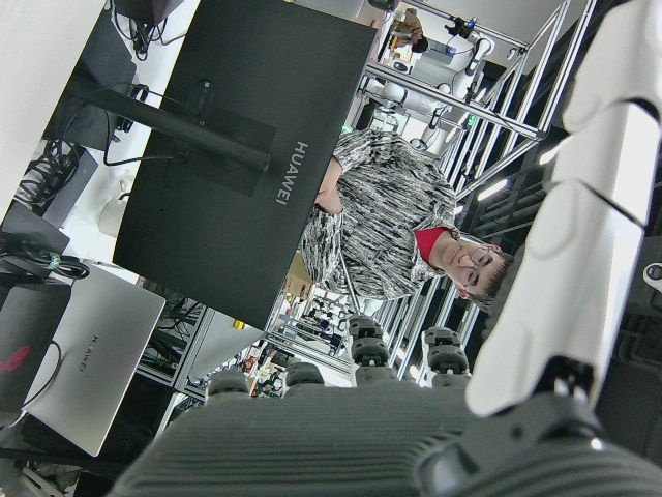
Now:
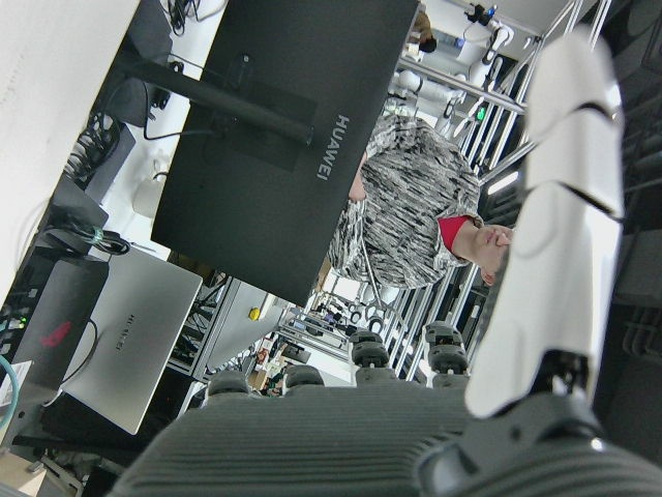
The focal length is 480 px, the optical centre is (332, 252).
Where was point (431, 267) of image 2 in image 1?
[409, 279]
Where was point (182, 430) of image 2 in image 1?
on the gripper
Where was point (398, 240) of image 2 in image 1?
[375, 253]
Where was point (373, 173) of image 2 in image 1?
[349, 187]
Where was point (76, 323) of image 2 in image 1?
[35, 347]
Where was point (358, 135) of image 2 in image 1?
[317, 160]
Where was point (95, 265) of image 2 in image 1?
[55, 289]
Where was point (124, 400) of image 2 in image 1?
[88, 421]
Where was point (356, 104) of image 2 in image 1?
[314, 130]
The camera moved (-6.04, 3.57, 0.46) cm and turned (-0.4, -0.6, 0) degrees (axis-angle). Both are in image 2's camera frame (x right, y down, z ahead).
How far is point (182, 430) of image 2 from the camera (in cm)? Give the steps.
In image 1: it moves with the camera, so can't triangulate
Depth by eye ≈ 10.3 cm
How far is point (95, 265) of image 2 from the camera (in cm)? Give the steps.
In image 1: (55, 289)
Lens distortion: small
With the camera's turn undone = (55, 289) rotated by (0.4, 0.6, 0) degrees = (62, 285)
Disparity in x = 62 − 95 = -33 px
Pixels from centre = 62 − 332 = -270 px
Depth = (focal length × move right − pixels from centre × move ahead) / disparity = (480 × (-6.04) − (-270) × 0.46) / (-33) = (-2899.2 − (-124.2)) / (-33) = -2775 / (-33) = 84.1 cm
